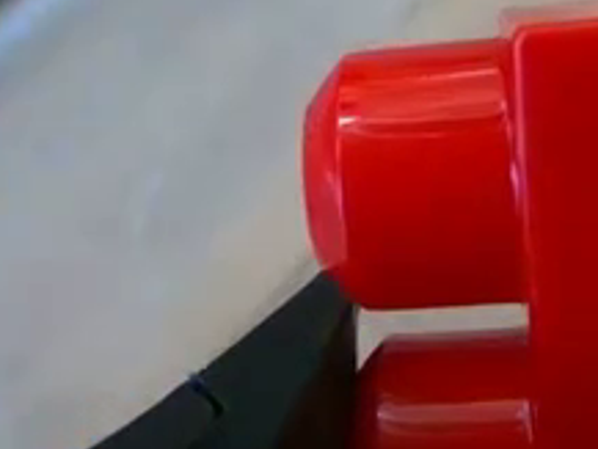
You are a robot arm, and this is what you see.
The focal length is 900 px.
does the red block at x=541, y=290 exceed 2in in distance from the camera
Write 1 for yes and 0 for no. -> 1
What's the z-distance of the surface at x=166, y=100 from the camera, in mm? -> roughly 315mm
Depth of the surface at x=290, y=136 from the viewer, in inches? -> roughly 12in
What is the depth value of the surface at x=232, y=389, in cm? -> roughly 8cm
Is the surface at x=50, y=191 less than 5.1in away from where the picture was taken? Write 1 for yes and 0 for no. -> 0
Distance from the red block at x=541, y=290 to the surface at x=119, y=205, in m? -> roughly 0.24m
